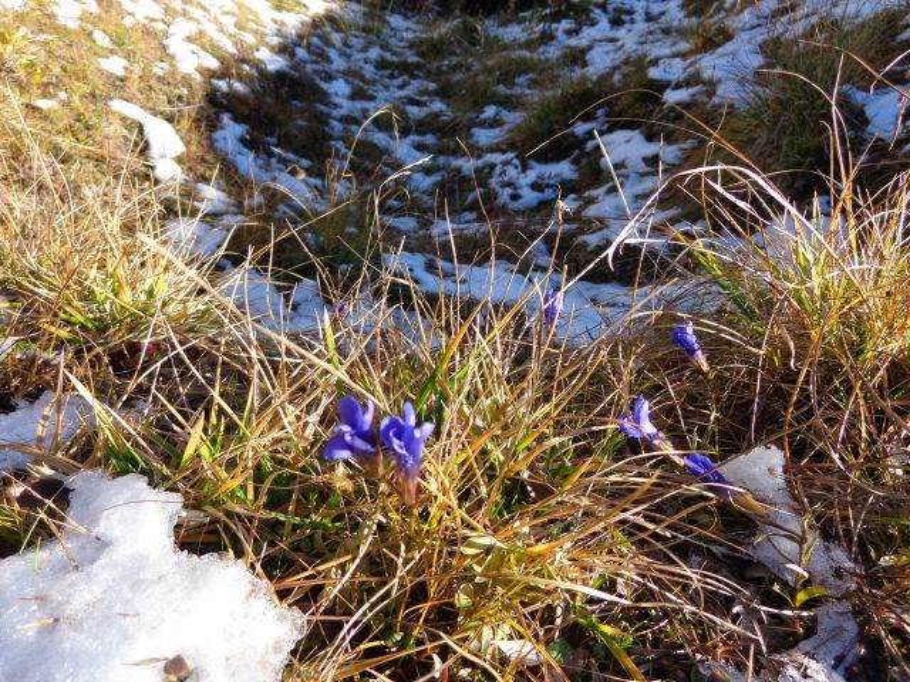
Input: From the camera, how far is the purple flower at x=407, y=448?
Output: Around 35.3 cm
